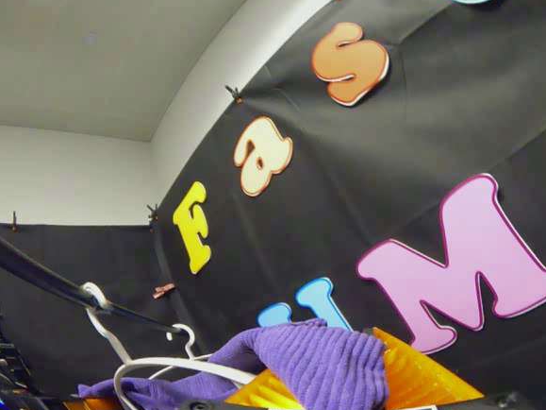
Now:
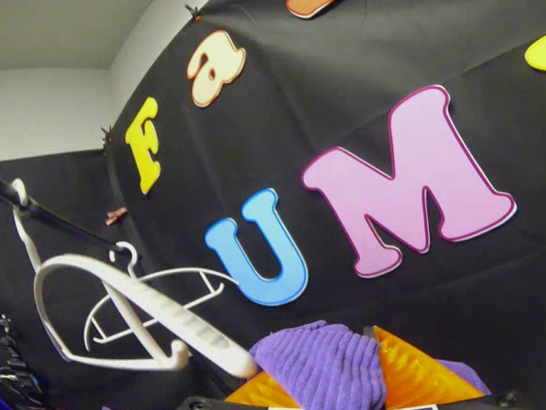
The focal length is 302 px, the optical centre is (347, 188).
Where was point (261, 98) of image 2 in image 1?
[311, 189]
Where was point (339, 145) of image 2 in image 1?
[392, 237]
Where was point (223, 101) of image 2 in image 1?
[272, 191]
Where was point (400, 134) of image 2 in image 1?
[451, 225]
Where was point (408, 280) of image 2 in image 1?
[462, 353]
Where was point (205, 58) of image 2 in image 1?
[251, 145]
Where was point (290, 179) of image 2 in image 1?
[345, 269]
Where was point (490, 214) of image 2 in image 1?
[541, 290]
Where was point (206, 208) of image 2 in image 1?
[259, 292]
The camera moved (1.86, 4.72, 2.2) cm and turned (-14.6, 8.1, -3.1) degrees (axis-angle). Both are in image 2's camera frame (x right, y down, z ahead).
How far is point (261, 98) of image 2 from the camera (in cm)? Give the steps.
In image 1: (311, 189)
Lens distortion: too large to triangulate
Depth by eye ~ 62.4 cm
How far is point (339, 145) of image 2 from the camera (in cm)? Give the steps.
In image 1: (392, 237)
Lens distortion: too large to triangulate
Depth by eye ~ 54.4 cm
